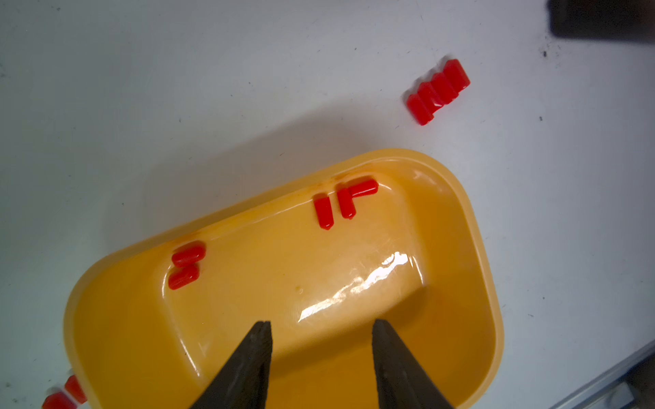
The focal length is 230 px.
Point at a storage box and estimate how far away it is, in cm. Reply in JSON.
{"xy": [248, 300], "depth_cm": 19.5}
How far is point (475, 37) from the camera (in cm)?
18.5
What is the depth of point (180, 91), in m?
0.180
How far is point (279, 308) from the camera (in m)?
0.197
